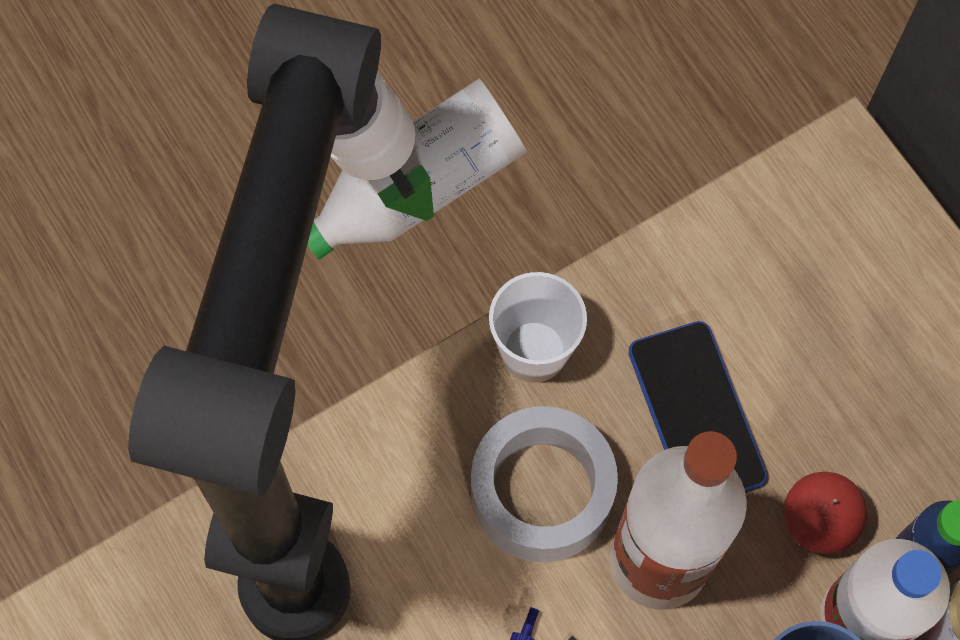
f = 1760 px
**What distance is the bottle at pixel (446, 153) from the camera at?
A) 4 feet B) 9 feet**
A

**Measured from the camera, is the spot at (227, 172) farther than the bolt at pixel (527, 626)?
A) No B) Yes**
B

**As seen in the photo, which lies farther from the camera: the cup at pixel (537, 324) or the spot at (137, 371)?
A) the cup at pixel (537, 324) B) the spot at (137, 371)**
B

